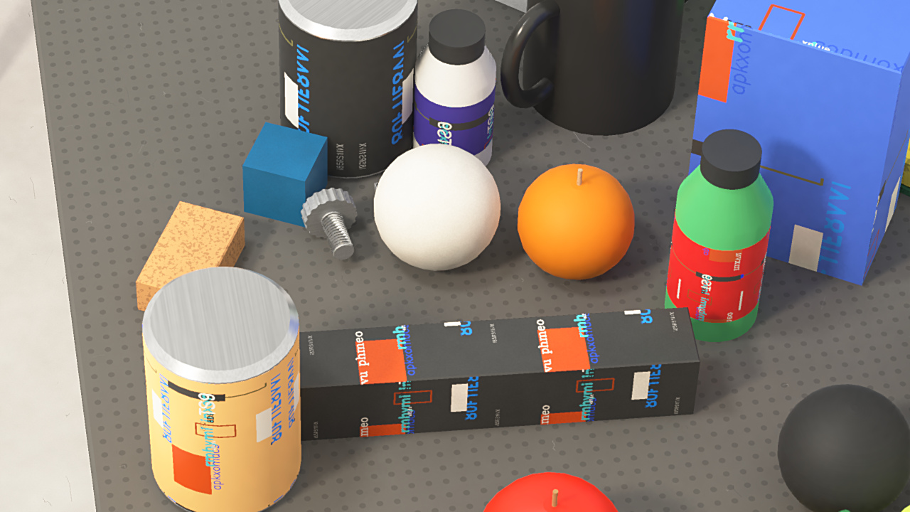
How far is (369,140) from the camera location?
1.61 meters

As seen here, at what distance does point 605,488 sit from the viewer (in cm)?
149.0

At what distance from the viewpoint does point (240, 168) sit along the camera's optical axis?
64.44 inches

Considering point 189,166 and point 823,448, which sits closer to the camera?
point 823,448

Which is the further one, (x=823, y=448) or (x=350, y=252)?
(x=350, y=252)

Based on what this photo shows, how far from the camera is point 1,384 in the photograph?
254.5 cm

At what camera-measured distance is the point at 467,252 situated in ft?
5.11

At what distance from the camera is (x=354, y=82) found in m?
1.58

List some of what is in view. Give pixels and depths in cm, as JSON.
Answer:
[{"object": "bottle", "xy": [721, 237], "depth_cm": 150.2}, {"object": "box", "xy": [497, 373], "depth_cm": 148.4}]

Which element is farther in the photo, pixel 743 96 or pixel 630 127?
pixel 630 127

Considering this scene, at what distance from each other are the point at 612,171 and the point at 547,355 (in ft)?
0.60

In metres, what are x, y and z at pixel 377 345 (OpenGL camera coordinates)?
(-0.039, -0.045, -1.495)

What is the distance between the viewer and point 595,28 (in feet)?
5.26

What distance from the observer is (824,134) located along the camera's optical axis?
152.4 centimetres

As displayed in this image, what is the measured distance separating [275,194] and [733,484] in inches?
11.62

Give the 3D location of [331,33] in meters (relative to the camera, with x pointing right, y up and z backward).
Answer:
(-0.064, 0.116, -1.554)

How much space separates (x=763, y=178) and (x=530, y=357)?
16.9 cm

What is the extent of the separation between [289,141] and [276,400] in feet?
0.74
